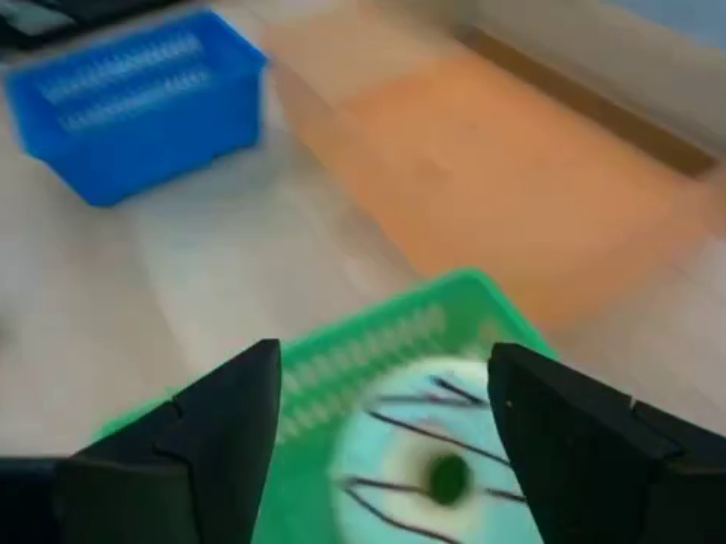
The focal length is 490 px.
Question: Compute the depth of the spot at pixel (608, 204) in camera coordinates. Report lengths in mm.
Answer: 285

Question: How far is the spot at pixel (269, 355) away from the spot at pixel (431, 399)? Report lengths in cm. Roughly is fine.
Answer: 9

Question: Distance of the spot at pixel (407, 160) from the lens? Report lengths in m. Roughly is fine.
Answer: 0.32

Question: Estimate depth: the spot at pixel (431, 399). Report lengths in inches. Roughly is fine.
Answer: 7

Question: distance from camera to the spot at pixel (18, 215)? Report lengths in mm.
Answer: 311

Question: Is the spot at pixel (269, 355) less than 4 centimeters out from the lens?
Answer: No

